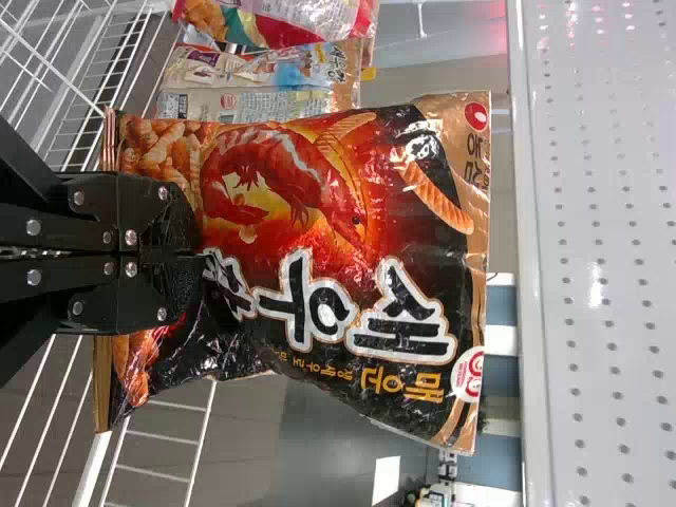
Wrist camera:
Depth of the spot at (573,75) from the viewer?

381 millimetres.

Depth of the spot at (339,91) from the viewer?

394 millimetres.

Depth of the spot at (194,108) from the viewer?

395 millimetres.

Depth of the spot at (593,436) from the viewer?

264 millimetres.

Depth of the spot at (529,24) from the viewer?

419 millimetres.

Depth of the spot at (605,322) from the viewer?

290 millimetres.

